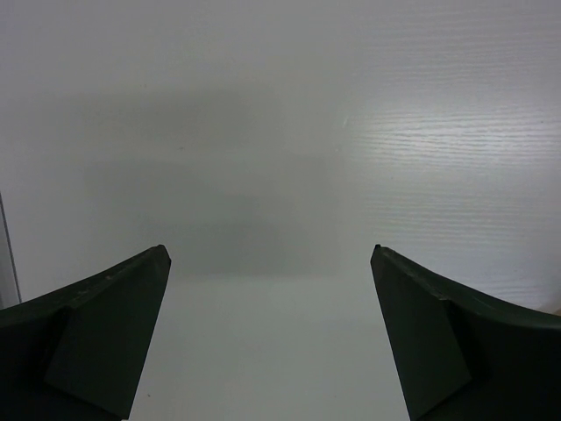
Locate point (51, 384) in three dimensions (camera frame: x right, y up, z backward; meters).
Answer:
(-0.051, -0.038, -0.074)

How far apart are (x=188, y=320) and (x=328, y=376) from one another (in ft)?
0.422

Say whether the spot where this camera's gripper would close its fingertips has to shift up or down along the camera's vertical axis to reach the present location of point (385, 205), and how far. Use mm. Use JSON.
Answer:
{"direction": "up", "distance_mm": 22}

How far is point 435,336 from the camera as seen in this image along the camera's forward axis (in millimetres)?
87

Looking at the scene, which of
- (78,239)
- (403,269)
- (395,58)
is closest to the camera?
(403,269)

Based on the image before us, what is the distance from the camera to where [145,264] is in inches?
4.88

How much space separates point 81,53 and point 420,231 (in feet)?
0.935

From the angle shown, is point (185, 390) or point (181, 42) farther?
point (185, 390)

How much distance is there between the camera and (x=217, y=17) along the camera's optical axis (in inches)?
9.40

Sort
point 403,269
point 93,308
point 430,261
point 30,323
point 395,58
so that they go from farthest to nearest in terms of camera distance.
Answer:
point 430,261
point 395,58
point 403,269
point 93,308
point 30,323

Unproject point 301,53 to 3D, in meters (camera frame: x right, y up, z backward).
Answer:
(0.012, 0.110, -0.239)

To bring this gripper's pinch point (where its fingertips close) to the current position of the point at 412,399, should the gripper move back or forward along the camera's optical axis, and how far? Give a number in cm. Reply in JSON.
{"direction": "back", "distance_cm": 4.5}

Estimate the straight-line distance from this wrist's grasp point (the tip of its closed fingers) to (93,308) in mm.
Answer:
74

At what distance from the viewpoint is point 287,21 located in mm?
235

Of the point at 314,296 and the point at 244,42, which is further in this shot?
the point at 314,296

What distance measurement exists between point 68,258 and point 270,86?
219 millimetres

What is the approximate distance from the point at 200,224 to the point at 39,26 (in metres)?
0.186

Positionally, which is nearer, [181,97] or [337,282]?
[181,97]

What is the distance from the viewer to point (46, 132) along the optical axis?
0.266m

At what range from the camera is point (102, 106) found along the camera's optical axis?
0.848ft

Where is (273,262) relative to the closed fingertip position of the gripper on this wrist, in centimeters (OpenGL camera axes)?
(-0.1, -2.3, -12.4)

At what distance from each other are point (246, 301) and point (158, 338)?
88 mm

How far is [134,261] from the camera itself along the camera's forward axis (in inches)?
4.76

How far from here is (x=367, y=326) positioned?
0.914 ft

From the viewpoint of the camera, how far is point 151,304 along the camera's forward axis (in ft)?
0.421

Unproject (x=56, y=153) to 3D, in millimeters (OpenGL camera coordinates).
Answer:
(-180, 45, -269)

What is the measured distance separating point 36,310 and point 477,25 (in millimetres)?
279
